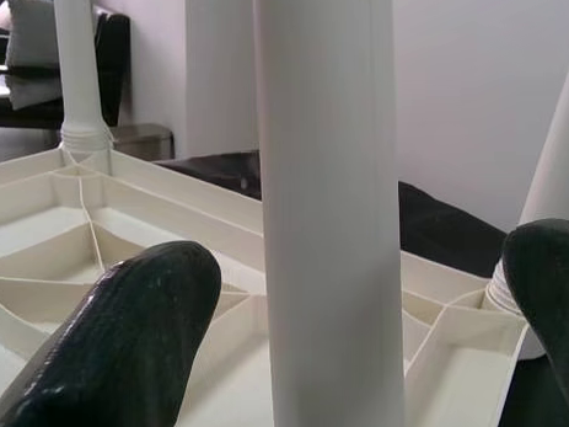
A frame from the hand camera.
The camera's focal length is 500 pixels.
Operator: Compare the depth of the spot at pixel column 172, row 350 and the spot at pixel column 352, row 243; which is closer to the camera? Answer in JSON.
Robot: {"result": "spot at pixel column 172, row 350"}
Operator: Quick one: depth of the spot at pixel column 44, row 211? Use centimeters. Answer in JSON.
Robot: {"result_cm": 43.2}
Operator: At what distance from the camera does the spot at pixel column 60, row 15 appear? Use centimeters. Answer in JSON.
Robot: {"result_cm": 44.7}
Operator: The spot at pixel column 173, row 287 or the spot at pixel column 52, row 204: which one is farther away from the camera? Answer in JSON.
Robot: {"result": "spot at pixel column 52, row 204"}
